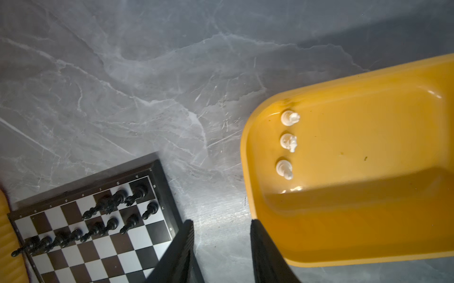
Q: Left or right: which direction should I push the corner square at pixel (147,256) to close its gap with the photo's centre line?
A: right
Q: Would turning the camera to the left make the board at pixel (115,257) drift toward the edge of the frame?
A: no
Q: If the gripper needs to reach the corner square, does it go left or right from the camera's viewpoint?
A: left
Q: Which image half, right or left, should the arm drop a lid in so it shares a side with the part of the board at pixel (115,257)?
A: left
